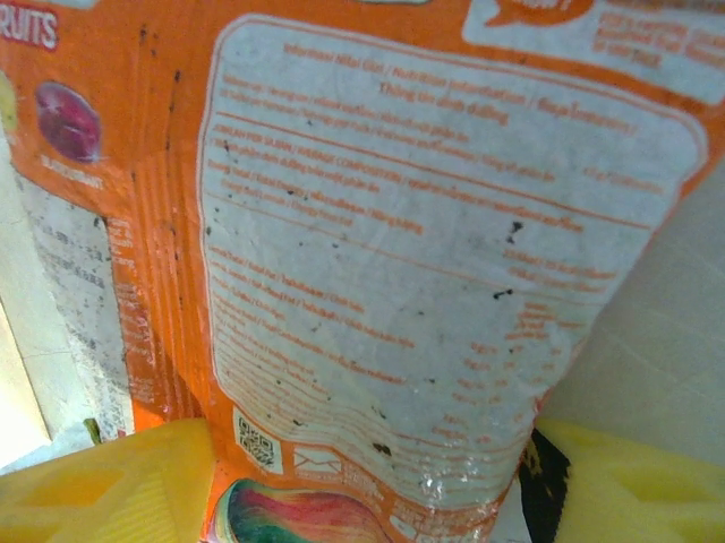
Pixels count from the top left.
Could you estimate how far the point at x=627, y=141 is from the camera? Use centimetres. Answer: 5.0 cm.
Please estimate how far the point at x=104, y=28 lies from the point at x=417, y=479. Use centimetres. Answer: 8.6 cm.
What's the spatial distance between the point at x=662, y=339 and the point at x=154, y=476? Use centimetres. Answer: 8.5 cm.
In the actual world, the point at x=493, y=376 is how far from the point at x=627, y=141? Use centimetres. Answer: 3.4 cm.
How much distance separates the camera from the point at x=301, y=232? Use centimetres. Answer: 6.3 cm.
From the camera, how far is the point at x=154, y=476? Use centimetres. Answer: 6.9 cm.
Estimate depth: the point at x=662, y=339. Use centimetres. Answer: 7.3 cm.
